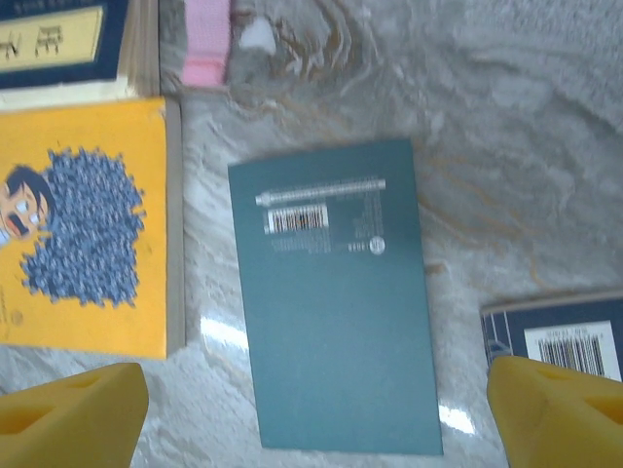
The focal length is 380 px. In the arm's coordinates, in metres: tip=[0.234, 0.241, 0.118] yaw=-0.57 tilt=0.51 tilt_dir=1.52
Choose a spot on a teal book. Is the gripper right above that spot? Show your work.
Teal book: pixel (336, 312)
Spot straight below the gripper: (367, 307)
Gap right in the picture ≈ -0.016 m
Gap up in the picture ≈ -0.003 m
Picture right, in the arm's axes = (cos(yaw), sin(yaw)) = (cos(-0.57), sin(-0.57)) = (0.842, -0.540)
Picture up, in the arm's axes = (-sin(yaw), cos(yaw)) = (0.540, 0.842)
Move = gap right × picture right + gap up × picture up = -0.016 × (0.842, -0.540) + (-0.003) × (0.540, 0.842) = (-0.015, 0.006) m
Target = tip + move = (0.234, 0.241) + (-0.015, 0.006) = (0.219, 0.247) m
Length of the move = √((-0.015)² + 0.006²) = 0.016 m
Lined up (within 0.02 m)? 0.016 < 0.02, so yes
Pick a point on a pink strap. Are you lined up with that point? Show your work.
Pink strap: pixel (206, 40)
Spot straight below the gripper: (367, 307)
Gap right in the picture ≈ -0.085 m
Gap up in the picture ≈ 0.142 m
Picture right, in the arm's axes = (cos(yaw), sin(yaw)) = (cos(-0.57), sin(-0.57)) = (0.842, -0.540)
Picture up, in the arm's axes = (-sin(yaw), cos(yaw)) = (0.540, 0.842)
Move = gap right × picture right + gap up × picture up = -0.085 × (0.842, -0.540) + 0.142 × (0.540, 0.842) = (0.005, 0.165) m
Target = tip + move = (0.234, 0.241) + (0.005, 0.165) = (0.239, 0.406) m
Length of the move = √(0.005² + 0.165²) = 0.165 m
Lined up (within 0.02 m)? 0.165 ≥ 0.02, so no
